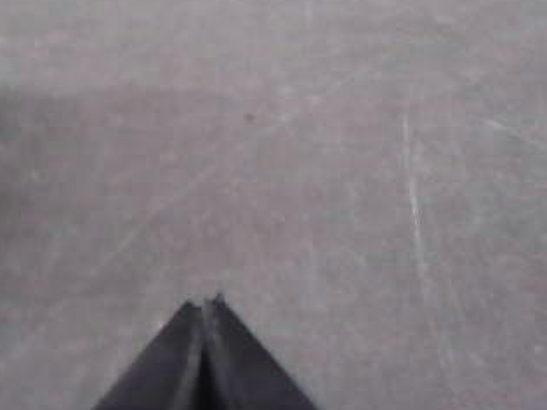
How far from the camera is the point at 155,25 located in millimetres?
570

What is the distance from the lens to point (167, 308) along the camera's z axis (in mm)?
323

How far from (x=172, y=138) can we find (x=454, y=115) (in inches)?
7.02

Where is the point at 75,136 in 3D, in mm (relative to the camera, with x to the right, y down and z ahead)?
(-110, -38, 428)

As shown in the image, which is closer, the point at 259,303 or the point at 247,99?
the point at 259,303

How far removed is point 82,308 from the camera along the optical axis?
317 millimetres

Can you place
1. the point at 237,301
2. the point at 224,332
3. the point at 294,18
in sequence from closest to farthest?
1. the point at 224,332
2. the point at 237,301
3. the point at 294,18

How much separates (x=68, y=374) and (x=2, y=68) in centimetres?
26.8

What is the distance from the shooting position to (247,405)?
3.53 inches

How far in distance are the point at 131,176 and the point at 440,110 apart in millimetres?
207

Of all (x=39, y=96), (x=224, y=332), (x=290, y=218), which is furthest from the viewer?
(x=39, y=96)

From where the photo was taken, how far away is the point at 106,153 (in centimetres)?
41.5

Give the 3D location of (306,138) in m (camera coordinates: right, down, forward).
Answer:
(0.019, -0.038, 0.452)

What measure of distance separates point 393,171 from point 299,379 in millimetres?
164

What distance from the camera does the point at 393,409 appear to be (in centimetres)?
29.4

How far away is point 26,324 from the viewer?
0.306 meters

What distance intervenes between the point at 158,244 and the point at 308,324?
0.079 metres

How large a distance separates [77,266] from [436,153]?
0.218 meters

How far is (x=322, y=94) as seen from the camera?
0.501 metres

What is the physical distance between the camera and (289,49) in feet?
1.825

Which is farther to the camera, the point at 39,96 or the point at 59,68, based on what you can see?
the point at 59,68

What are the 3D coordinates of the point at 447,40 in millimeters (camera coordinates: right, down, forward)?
(131, -125, 601)

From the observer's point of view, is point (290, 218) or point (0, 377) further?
point (290, 218)
